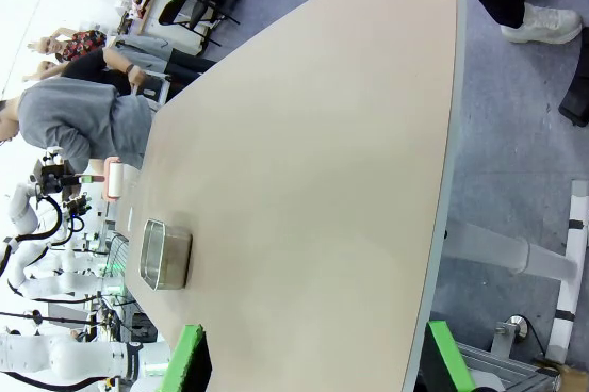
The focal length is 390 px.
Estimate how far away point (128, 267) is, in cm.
115.4
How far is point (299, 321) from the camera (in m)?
0.392
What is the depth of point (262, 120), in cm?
52.8
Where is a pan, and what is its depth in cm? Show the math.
Position in the image: (164, 252)
Edges: (160, 290), (169, 226)
Apparent size = √((169 − 160)² + (290 − 226)²) = 65 px
Real size ≈ 11.5 cm
Distance from the camera = focal length × real size ÷ apparent size = 390 × 11.5 ÷ 65 = 69.0 cm
